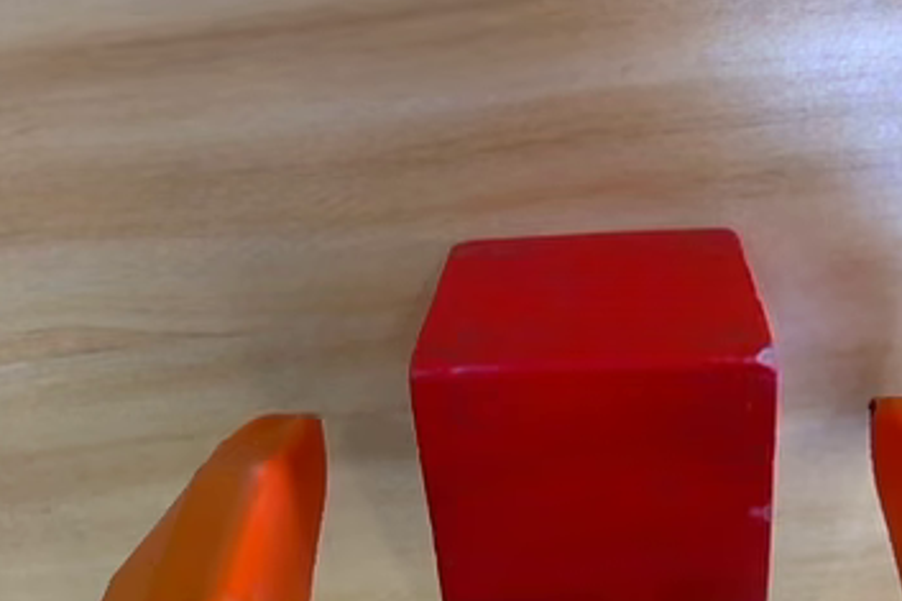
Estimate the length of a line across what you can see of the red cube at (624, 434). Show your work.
True size: about 3.8 cm
Endpoints: (418, 439), (776, 432)
Size in the image = sqrt((776 - 418)^2 + (439 - 432)^2) = 358 px
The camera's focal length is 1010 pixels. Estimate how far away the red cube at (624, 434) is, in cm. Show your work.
Distance from the camera = focal length * true size / size in the image = 1010 * 3.8 / 358 = 10.7 cm
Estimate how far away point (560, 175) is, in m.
0.139
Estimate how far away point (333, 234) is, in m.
0.145
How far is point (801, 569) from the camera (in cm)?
17.0
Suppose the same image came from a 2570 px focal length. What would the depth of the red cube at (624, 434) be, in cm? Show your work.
Distance from the camera = focal length * true size / size in the image = 2570 * 3.8 / 358 = 27.3 cm
